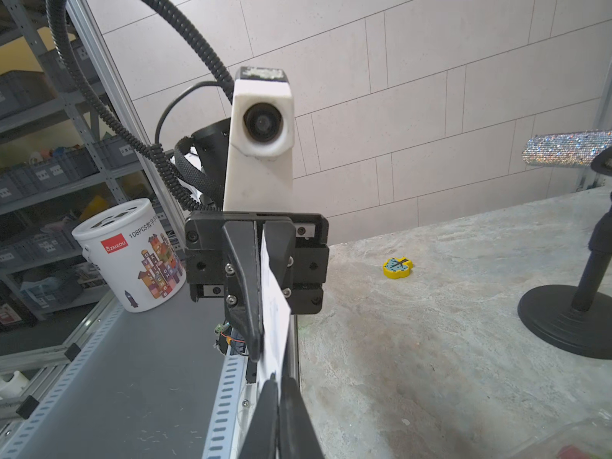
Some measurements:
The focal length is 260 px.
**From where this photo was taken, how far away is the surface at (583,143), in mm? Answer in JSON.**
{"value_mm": 331}

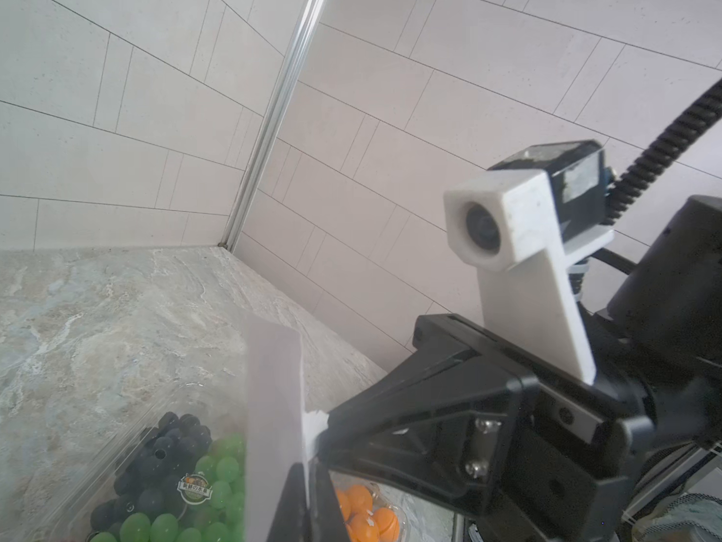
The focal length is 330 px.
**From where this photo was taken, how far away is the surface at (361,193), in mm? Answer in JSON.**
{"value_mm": 746}

